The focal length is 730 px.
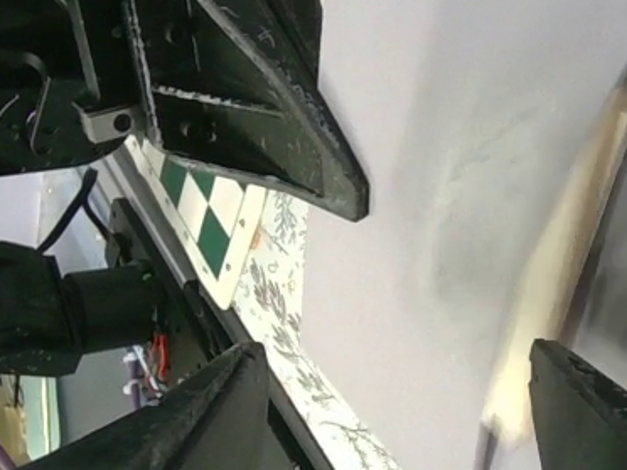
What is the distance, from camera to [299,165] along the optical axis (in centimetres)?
20.8

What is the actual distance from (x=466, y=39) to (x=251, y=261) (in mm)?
331

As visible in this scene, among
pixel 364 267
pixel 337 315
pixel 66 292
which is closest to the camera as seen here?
pixel 364 267

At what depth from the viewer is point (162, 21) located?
0.222m

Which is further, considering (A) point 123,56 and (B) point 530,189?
(A) point 123,56

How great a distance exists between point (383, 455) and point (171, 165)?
27.9 cm

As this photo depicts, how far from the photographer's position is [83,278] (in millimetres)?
553

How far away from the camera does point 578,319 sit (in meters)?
0.145

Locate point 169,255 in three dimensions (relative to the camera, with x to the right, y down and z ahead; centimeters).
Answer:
(-10.8, 1.6, 57.3)

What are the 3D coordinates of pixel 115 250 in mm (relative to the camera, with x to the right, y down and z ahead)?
(-160, 13, 622)

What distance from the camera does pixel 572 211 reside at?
0.446ft

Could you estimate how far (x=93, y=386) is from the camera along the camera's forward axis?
0.764 meters

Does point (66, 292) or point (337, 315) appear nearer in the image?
point (337, 315)

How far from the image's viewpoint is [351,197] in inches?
7.68

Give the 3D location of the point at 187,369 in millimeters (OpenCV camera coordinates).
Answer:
(-91, 100, 550)

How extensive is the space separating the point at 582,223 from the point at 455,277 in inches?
1.73

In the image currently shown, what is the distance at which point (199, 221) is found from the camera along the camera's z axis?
51.8 centimetres

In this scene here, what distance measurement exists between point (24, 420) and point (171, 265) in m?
0.589

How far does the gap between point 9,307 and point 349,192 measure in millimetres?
362

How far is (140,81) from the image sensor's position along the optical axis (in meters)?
0.235

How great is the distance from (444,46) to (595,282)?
58 millimetres

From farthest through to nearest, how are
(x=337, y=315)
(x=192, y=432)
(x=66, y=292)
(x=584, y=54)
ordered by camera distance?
(x=66, y=292) → (x=337, y=315) → (x=584, y=54) → (x=192, y=432)

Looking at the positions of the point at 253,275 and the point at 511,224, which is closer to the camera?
the point at 511,224
